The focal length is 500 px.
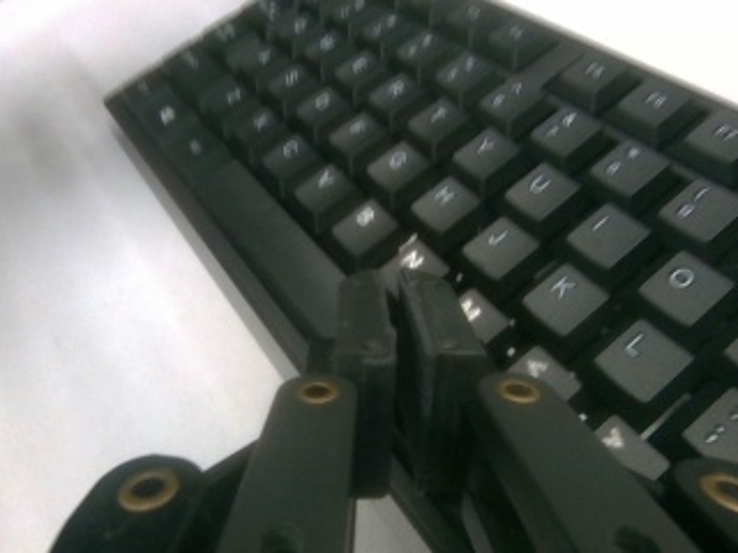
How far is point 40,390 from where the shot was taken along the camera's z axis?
0.144 meters

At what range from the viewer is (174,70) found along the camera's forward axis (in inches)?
7.35

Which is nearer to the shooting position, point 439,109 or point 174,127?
point 439,109

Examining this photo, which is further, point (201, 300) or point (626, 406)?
point (201, 300)

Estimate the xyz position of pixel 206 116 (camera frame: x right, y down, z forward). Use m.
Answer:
(-0.057, -0.056, 0.173)

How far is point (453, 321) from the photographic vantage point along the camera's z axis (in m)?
0.080

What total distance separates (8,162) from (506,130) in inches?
7.98

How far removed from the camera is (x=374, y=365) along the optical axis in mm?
71

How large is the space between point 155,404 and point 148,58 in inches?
6.74

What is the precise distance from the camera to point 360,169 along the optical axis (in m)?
0.145

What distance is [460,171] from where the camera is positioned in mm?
136

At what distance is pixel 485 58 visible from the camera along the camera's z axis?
0.528 feet

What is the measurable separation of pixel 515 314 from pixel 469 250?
0.019m

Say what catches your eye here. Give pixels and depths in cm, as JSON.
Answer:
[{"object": "black keyboard", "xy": [596, 148], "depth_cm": 13.1}]

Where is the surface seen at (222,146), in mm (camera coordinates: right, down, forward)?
(-47, -42, 160)

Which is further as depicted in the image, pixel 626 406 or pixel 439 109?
pixel 439 109

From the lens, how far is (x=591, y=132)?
0.431 ft
